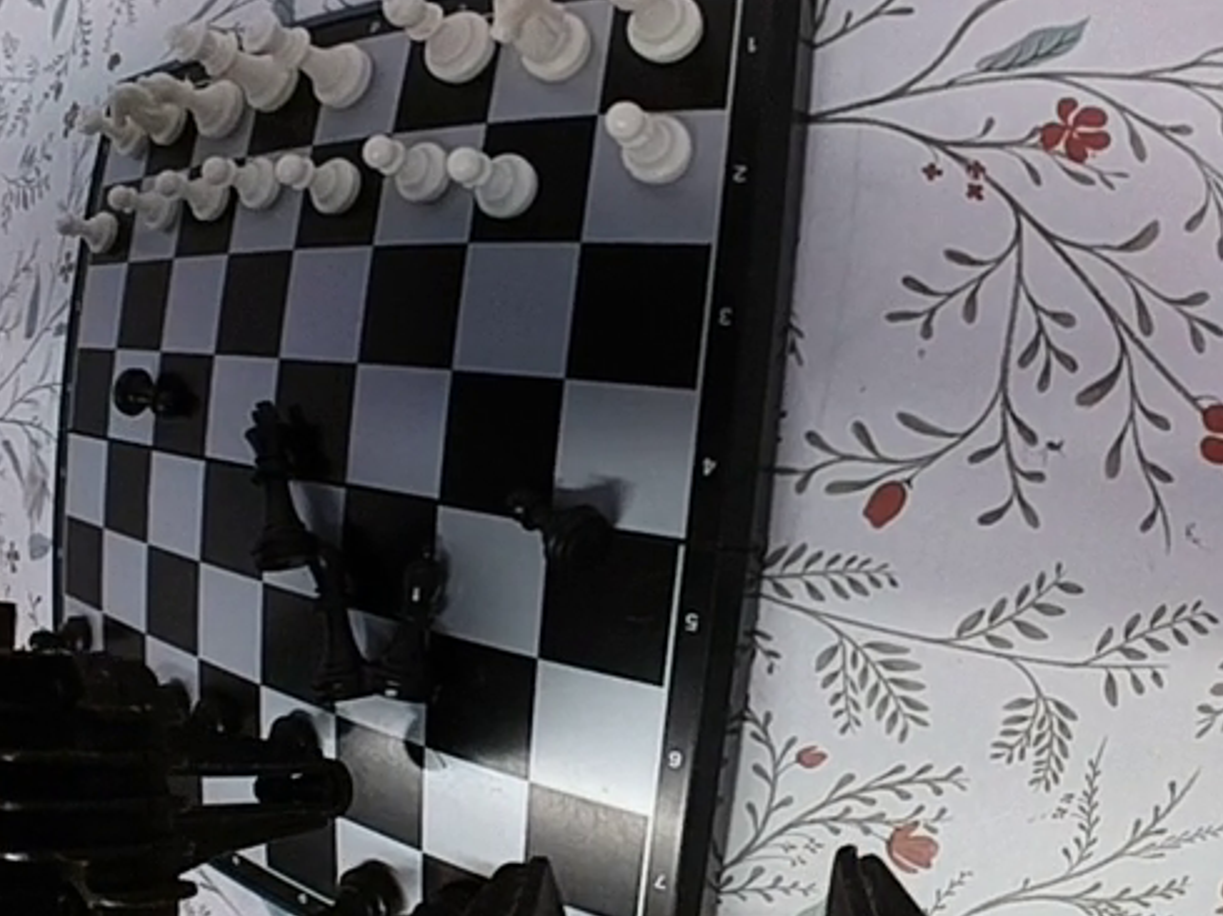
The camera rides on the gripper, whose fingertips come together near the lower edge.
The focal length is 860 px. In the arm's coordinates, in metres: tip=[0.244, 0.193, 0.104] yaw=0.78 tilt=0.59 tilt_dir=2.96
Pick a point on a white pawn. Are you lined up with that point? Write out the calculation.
White pawn: pixel (659, 146)
Spot straight below the gripper: (842, 706)
Error right in the image ≈ -0.030 m
Error up in the image ≈ 0.122 m
Image right, in the arm's axes = (cos(yaw), sin(yaw)) = (cos(0.78), sin(0.78)) = (0.711, 0.703)
Image up, in the arm's axes = (-sin(yaw), cos(yaw)) = (-0.703, 0.711)
Move = error right * image right + error up * image up = -0.030 * (0.711, 0.703) + 0.122 * (-0.703, 0.711) = (-0.107, 0.066) m
Goal = tip + move = (0.244, 0.193) + (-0.107, 0.066) = (0.137, 0.259) m
Length of the move = sqrt((-0.107)^2 + 0.066^2) = 0.126 m
Lined up (within 0.02 m)? 0.126 >= 0.02, so no
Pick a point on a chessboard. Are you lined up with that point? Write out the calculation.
Chessboard: pixel (581, 346)
Spot straight below the gripper: (842, 706)
Error right in the image ≈ -0.053 m
Error up in the image ≈ 0.082 m
Image right, in the arm's axes = (cos(yaw), sin(yaw)) = (cos(0.78), sin(0.78)) = (0.711, 0.703)
Image up, in the arm's axes = (-sin(yaw), cos(yaw)) = (-0.703, 0.711)
Move = error right * image right + error up * image up = -0.053 * (0.711, 0.703) + 0.082 * (-0.703, 0.711) = (-0.095, 0.021) m
Goal = tip + move = (0.244, 0.193) + (-0.095, 0.021) = (0.149, 0.214) m
Length of the move = sqrt((-0.095)^2 + 0.021^2) = 0.097 m
Lined up (within 0.02 m)? 0.097 >= 0.02, so no
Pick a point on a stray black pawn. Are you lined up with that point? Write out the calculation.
Stray black pawn: pixel (576, 534)
Spot straight below the gripper: (842, 706)
Error right in the image ≈ -0.050 m
Error up in the image ≈ 0.041 m
Image right, in the arm's axes = (cos(yaw), sin(yaw)) = (cos(0.78), sin(0.78)) = (0.711, 0.703)
Image up, in the arm's axes = (-sin(yaw), cos(yaw)) = (-0.703, 0.711)
Move = error right * image right + error up * image up = -0.050 * (0.711, 0.703) + 0.041 * (-0.703, 0.711) = (-0.064, -0.006) m
Goal = tip + move = (0.244, 0.193) + (-0.064, -0.006) = (0.180, 0.187) m
Length of the move = sqrt((-0.064)^2 + (-0.006)^2) = 0.064 m
Lined up (within 0.02 m)? 0.064 >= 0.02, so no
